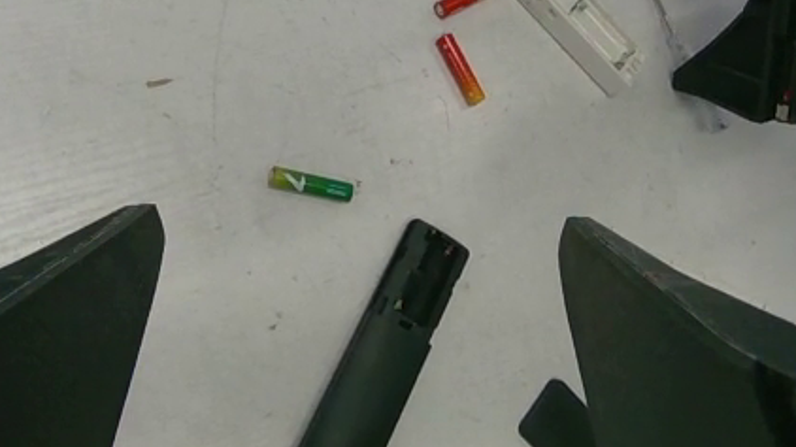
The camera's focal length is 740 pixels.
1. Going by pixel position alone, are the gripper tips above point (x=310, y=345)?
yes
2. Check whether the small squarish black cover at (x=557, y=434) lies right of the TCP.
yes
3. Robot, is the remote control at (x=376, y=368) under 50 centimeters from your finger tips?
yes
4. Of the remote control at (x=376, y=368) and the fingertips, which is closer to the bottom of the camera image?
the remote control at (x=376, y=368)
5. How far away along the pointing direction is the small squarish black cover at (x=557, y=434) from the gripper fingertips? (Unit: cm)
5.2
